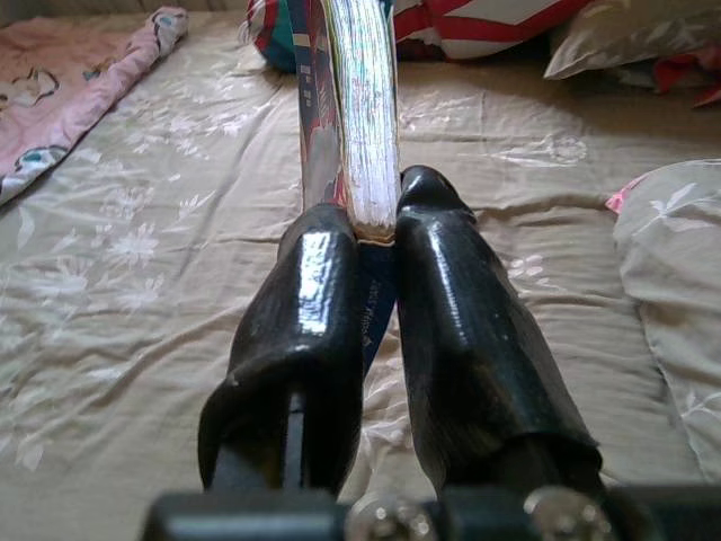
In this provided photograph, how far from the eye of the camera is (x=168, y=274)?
1.968 feet

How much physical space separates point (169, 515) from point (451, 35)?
0.959 m

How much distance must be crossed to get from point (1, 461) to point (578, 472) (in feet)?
1.831

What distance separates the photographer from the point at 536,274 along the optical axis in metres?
0.545

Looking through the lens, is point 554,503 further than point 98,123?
No

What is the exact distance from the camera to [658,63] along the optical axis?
2.420 ft

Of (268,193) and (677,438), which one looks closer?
(677,438)

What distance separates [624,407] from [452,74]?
700 mm

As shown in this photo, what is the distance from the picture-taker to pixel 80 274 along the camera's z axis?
0.614 meters

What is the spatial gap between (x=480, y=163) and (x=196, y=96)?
619mm

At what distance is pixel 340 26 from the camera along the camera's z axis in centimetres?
8.5

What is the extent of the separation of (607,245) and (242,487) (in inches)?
23.54

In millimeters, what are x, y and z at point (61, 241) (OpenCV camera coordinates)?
(-440, -39, 665)

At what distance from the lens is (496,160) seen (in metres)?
0.699

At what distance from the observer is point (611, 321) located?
486 mm

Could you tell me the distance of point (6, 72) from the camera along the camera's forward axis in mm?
1044

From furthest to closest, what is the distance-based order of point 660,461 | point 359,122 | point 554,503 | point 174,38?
point 174,38
point 660,461
point 359,122
point 554,503

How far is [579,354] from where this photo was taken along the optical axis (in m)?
0.465

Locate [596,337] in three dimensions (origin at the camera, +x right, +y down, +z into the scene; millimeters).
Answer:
(257, 75, 476)

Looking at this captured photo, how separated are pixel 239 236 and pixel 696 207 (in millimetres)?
547

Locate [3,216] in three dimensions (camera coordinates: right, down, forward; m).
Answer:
(-0.565, -0.082, 0.715)

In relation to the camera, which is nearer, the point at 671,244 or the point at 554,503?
the point at 554,503

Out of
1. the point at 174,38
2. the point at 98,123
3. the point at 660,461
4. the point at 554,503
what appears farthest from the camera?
the point at 174,38
